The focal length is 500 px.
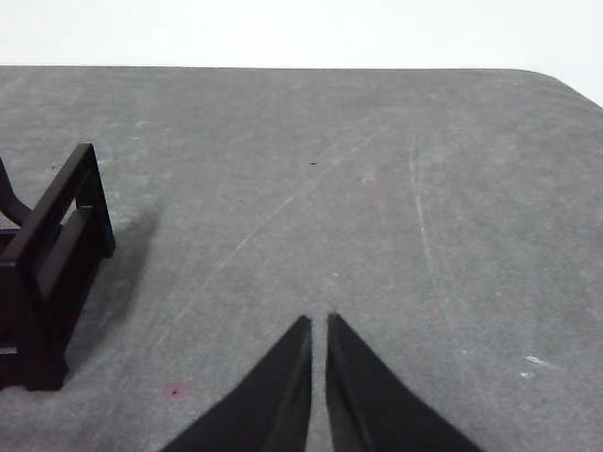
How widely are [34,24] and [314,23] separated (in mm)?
355

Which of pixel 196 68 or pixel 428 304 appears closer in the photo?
pixel 428 304

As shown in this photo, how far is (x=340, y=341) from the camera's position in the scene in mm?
104

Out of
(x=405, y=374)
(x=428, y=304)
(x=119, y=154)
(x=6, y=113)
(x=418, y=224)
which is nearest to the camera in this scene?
(x=405, y=374)

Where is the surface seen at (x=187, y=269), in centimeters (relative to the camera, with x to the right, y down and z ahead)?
(-7.4, 2.8, 32.7)

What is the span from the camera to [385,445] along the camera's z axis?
0.070 m

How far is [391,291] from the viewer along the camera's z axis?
31.2cm

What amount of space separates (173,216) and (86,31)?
0.403 m

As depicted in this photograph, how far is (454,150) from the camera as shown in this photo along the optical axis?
48.2 centimetres

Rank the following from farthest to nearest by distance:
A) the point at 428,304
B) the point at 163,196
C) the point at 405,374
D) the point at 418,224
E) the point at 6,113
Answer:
the point at 6,113, the point at 163,196, the point at 418,224, the point at 428,304, the point at 405,374

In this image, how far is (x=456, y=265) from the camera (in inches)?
13.15

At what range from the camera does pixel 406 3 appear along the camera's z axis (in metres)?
0.631

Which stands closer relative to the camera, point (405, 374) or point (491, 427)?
point (491, 427)

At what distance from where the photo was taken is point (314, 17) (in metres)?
0.639

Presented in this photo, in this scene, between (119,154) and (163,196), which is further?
(119,154)

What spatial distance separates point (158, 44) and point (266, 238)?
421mm

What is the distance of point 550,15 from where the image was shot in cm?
64.0

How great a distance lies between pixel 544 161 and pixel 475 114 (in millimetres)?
123

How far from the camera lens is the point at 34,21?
63.5 cm

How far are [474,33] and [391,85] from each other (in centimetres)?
13.5

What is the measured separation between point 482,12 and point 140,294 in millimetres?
569

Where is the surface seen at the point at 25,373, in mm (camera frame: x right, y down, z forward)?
(-130, 69, 242)

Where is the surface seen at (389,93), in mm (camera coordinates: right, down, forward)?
(111, -167, 616)
